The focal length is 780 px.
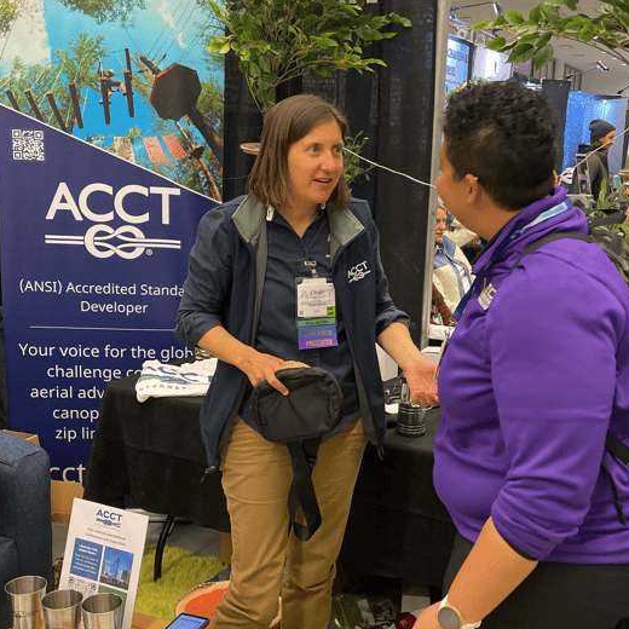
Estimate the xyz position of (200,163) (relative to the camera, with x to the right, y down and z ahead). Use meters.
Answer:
(-0.44, -0.58, 3.03)

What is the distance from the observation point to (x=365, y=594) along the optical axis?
8.57 feet

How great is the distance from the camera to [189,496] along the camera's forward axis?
8.18 feet

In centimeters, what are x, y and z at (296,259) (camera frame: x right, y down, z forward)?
(-4, -12, 175)

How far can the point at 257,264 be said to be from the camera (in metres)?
1.72

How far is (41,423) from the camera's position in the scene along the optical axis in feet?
10.5

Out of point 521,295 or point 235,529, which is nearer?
point 521,295

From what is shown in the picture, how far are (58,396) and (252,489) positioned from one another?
1.69 meters

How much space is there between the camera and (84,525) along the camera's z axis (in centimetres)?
158

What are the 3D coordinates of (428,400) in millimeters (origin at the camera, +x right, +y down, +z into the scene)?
(257, 194, 1734)

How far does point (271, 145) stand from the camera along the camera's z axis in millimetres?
1718

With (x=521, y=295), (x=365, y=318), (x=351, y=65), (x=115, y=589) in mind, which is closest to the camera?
(x=521, y=295)

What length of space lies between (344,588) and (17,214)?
1868mm

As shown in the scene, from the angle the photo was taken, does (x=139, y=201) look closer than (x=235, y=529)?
No

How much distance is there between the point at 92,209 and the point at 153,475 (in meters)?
1.11

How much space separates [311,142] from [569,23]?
727mm

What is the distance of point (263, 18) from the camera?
8.47 ft

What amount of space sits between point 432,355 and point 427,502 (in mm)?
773

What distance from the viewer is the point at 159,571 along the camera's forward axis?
9.02 ft

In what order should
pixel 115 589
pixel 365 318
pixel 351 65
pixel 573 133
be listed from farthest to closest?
pixel 573 133, pixel 351 65, pixel 365 318, pixel 115 589

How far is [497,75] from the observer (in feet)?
21.1

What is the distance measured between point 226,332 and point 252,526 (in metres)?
0.44

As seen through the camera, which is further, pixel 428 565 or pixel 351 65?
pixel 351 65
